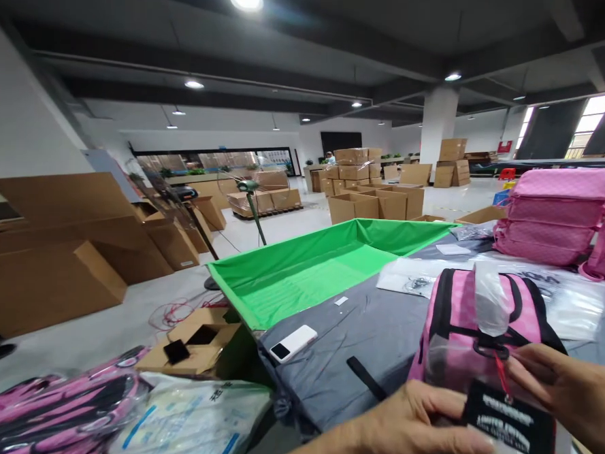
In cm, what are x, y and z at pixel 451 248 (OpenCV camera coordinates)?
(91.5, 17.3, 116.1)

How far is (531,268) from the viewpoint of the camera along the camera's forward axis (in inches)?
33.14

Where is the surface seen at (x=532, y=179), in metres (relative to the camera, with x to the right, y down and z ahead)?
(1.026, -0.292, 0.782)

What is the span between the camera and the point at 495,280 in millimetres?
249

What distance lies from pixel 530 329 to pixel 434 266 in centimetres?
90.9

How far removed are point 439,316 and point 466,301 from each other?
0.052 meters

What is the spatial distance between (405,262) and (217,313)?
1250 mm

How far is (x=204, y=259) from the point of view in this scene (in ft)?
10.645

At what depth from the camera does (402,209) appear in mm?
2987

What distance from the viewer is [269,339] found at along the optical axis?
2.466 feet

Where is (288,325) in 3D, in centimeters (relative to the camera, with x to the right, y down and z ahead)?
(-4.8, 47.5, 78.4)

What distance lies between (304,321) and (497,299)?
699mm

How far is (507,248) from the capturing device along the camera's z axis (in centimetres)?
100.3

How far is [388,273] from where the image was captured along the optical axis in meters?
0.998

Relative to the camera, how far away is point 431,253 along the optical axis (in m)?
1.156

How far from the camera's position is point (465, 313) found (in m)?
0.261
